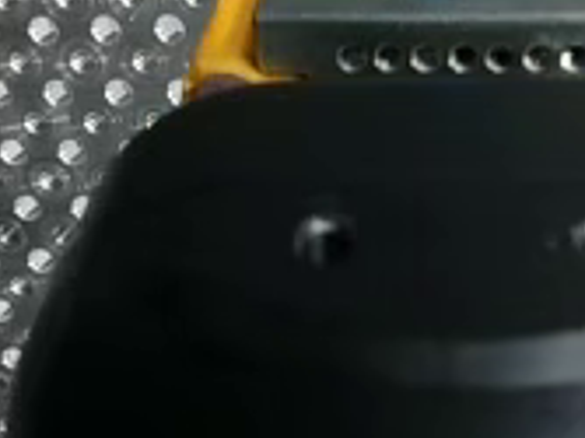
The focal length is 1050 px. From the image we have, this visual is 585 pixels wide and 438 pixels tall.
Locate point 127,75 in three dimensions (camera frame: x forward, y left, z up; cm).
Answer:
(33.0, 5.0, 4.4)

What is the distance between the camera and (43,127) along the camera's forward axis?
0.348m

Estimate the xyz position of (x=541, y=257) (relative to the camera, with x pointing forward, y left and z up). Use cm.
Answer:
(7.5, -1.8, -0.3)

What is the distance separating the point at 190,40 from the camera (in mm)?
319

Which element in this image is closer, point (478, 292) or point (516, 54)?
point (478, 292)

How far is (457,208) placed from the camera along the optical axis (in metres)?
0.080

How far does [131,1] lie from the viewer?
1.045 feet

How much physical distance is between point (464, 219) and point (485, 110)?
1.4 cm

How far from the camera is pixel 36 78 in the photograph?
33.9cm

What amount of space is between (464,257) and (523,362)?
0.010 meters

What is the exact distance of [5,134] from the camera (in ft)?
1.154

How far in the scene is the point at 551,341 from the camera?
69 millimetres

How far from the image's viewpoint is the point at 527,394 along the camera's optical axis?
0.068m

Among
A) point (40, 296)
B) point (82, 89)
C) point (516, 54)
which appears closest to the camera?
point (516, 54)

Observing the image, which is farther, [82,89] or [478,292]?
[82,89]

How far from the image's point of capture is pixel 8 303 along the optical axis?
0.385 meters

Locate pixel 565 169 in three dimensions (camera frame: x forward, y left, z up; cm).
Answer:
(8.2, -2.2, 0.4)

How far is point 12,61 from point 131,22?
4.3 cm

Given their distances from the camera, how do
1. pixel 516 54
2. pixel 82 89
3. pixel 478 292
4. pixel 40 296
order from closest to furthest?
pixel 478 292 < pixel 516 54 < pixel 82 89 < pixel 40 296

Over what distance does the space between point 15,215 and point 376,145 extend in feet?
0.971

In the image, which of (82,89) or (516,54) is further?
(82,89)

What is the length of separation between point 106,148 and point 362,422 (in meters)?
0.286

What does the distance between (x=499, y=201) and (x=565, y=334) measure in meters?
0.014
